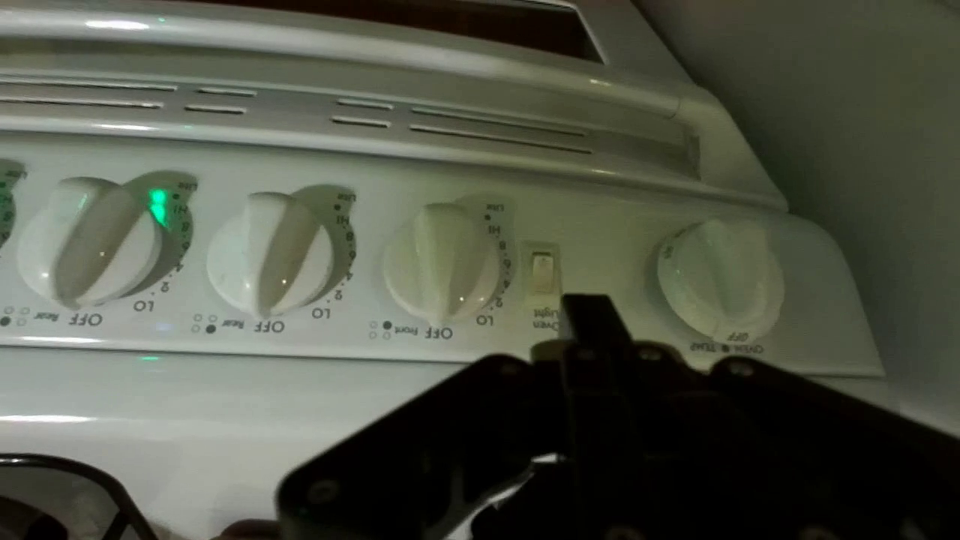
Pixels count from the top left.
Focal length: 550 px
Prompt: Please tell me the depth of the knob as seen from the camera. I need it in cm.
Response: From where the picture was taken, the knob is about 22.3 centimeters away.

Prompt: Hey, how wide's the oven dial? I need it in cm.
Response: The estimated width of the oven dial is 5.0 centimeters.

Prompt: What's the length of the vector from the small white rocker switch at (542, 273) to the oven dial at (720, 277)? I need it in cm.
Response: Going straight from the small white rocker switch to the oven dial covers 7.8 centimeters.

